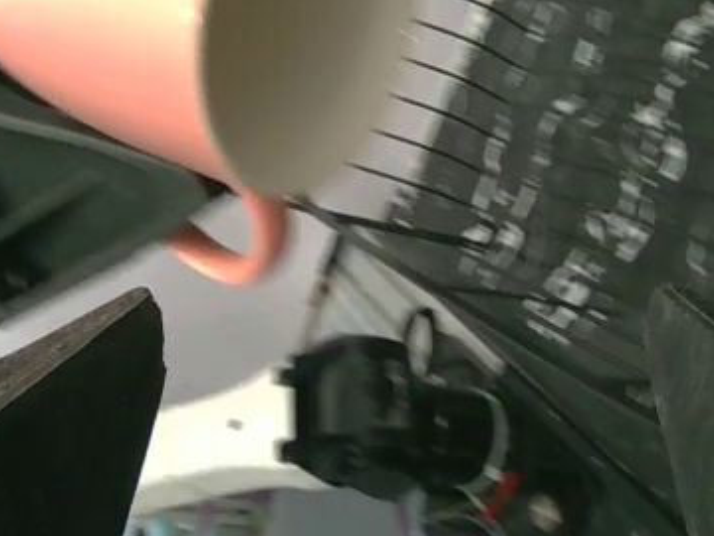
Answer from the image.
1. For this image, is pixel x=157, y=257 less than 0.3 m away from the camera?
No
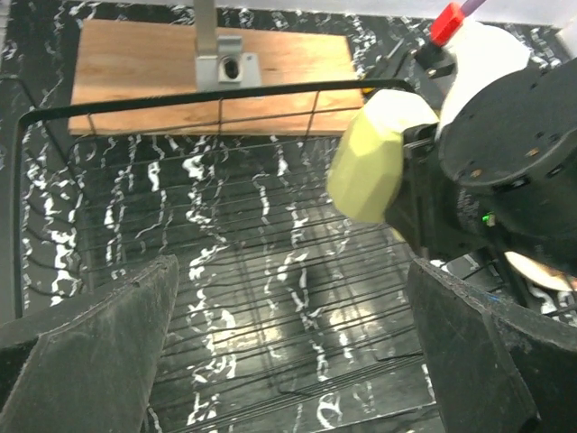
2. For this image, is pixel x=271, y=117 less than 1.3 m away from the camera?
Yes
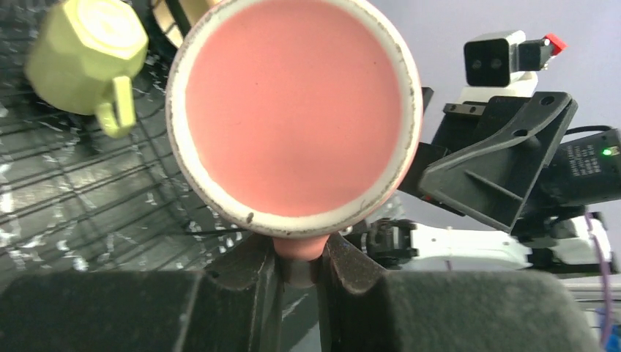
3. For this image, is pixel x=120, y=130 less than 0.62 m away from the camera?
Yes
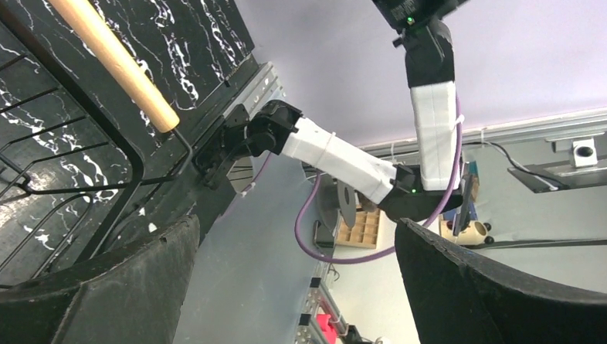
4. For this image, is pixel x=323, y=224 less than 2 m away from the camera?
Yes
